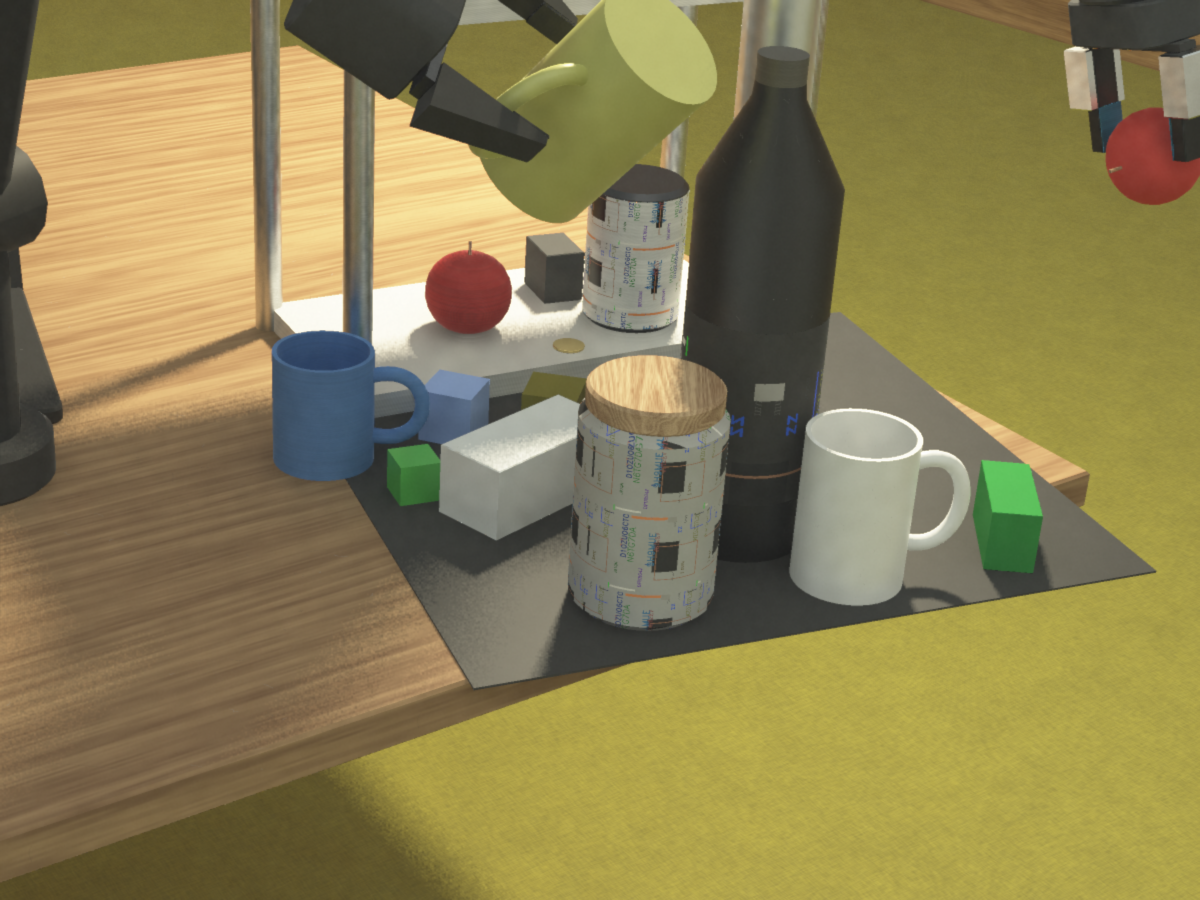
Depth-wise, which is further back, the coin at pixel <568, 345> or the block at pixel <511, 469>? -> The coin
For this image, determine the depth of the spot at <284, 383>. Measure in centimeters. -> Around 132 cm
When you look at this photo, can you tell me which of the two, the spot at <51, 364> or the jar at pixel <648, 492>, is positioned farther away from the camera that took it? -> The spot at <51, 364>
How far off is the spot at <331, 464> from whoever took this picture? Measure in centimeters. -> Around 134 cm
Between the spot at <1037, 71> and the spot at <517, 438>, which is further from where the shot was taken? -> The spot at <1037, 71>
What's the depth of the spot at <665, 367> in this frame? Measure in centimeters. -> Around 119 cm
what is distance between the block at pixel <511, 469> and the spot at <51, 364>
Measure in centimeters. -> Around 40 cm
